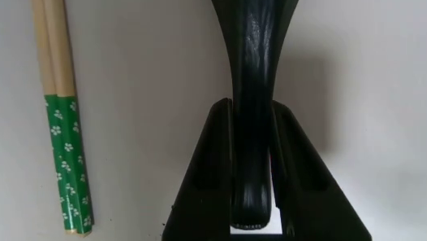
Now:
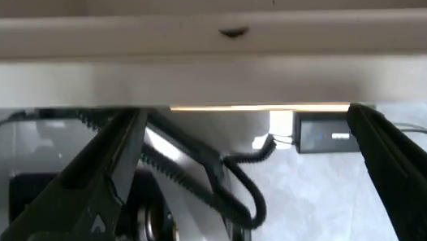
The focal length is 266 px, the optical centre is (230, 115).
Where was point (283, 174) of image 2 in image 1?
out of view
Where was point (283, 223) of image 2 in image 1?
out of view
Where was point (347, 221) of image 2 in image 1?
out of view
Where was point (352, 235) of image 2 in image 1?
out of view
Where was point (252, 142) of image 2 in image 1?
out of view
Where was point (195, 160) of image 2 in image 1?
out of view
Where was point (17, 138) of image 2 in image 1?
out of view
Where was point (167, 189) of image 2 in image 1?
out of view
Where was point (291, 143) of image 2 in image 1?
out of view
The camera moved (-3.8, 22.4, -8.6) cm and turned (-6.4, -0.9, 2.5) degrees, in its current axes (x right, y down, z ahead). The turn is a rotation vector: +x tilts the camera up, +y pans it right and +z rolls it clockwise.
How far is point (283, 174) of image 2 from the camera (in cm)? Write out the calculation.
Same point in image 1: out of view, so can't triangulate
Depth by eye ≈ 75.5 cm
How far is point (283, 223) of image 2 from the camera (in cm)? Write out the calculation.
Same point in image 1: out of view, so can't triangulate
Depth by eye ≈ 82.1 cm
